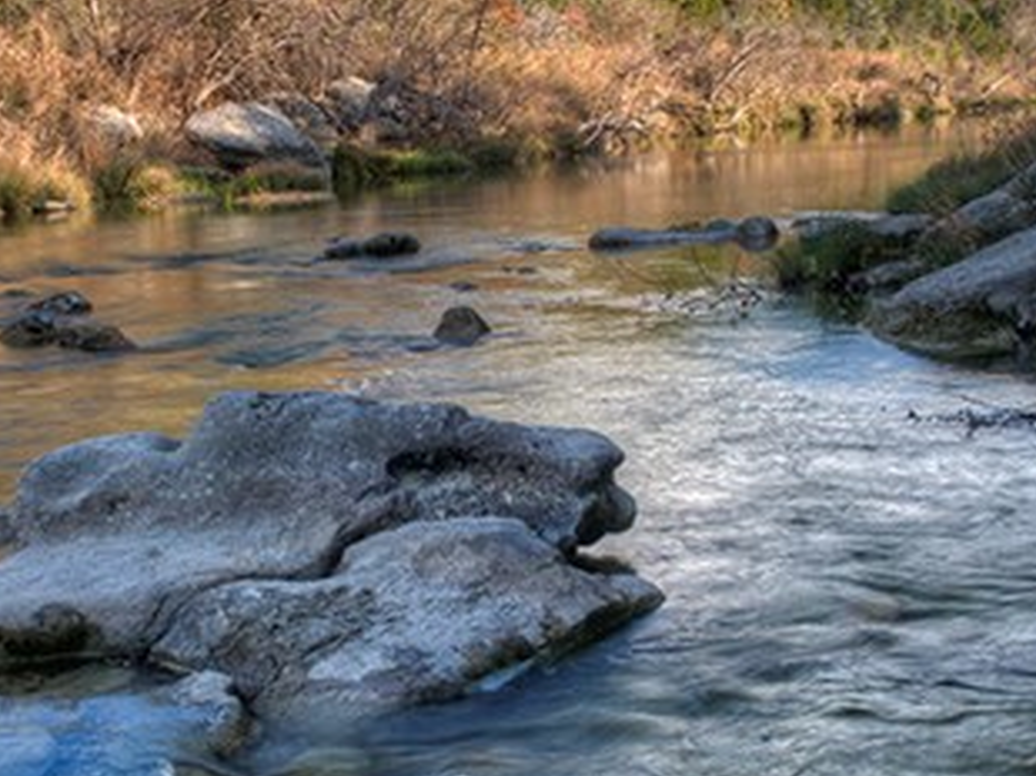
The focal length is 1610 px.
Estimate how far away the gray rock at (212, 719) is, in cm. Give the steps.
Edges: (199, 671), (228, 757)
Physical span ≈ 24.2 cm
Span in pixels = sqrt((228 - 199)^2 + (757 - 671)^2) = 91 px
Depth = focal length * physical span / span in pixels = 1610 * 24.2 / 91 = 428.2 cm
